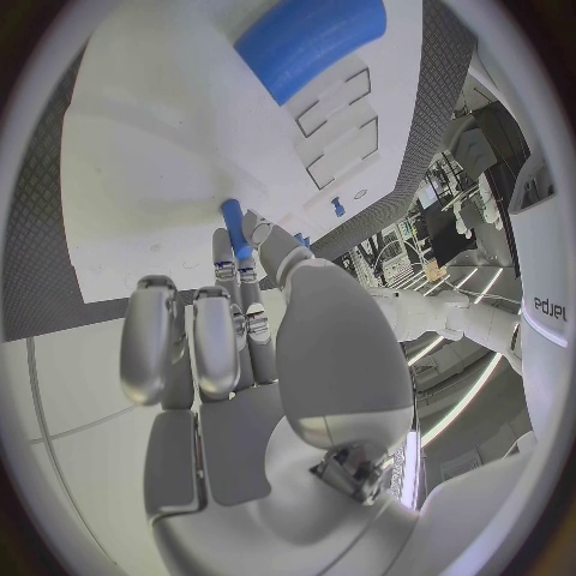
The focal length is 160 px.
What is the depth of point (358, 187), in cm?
20.4
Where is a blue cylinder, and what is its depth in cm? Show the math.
Location: (233, 215)
Endpoints: (228, 201), (245, 257)
Span in the image = √((245 − 228)² + (257 − 201)²) = 59 px
True span ≈ 4.3 cm
Distance = focal length × true span / span in the image = 160 × 4.3 / 59 = 11.7 cm
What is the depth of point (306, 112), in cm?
8.2
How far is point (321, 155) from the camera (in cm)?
11.2
